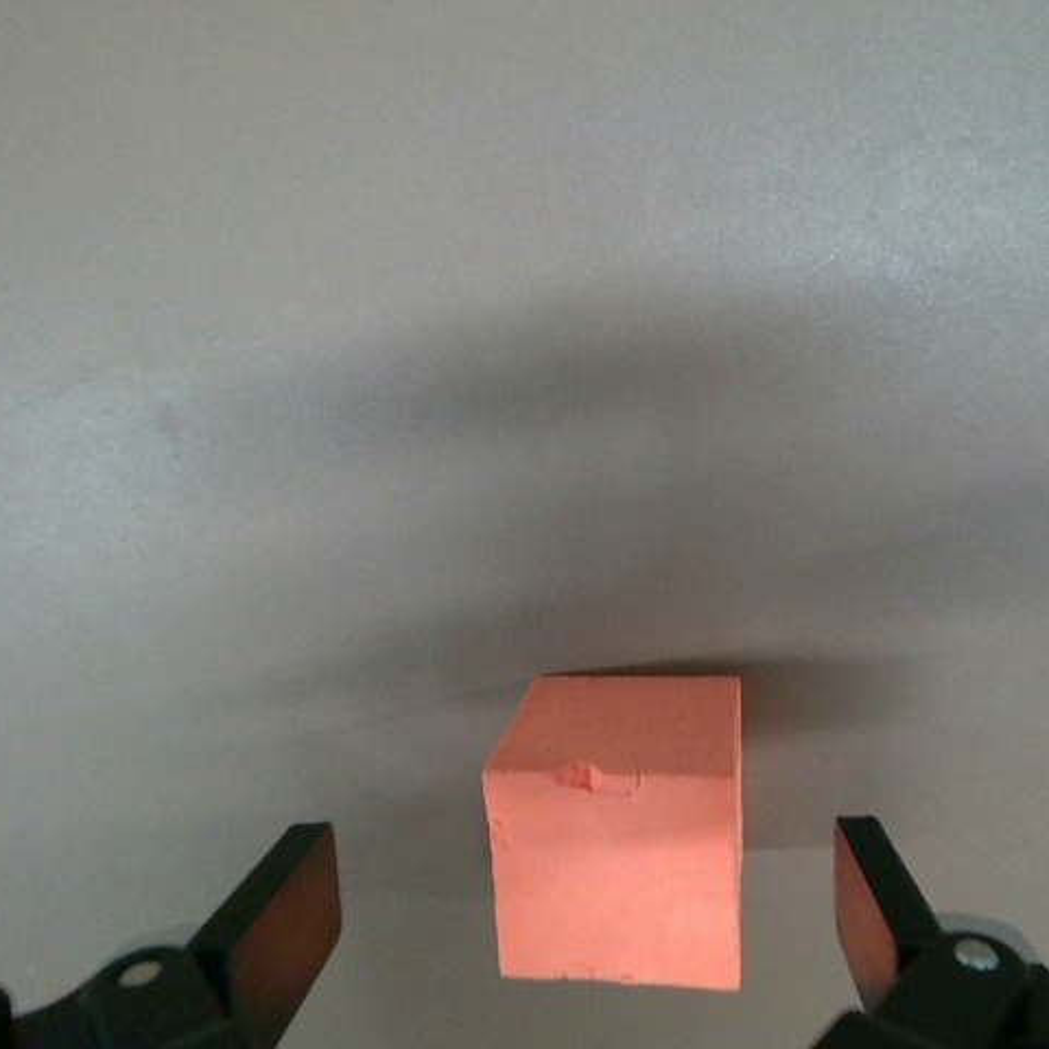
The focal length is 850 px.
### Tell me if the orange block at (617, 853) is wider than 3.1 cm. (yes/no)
Yes

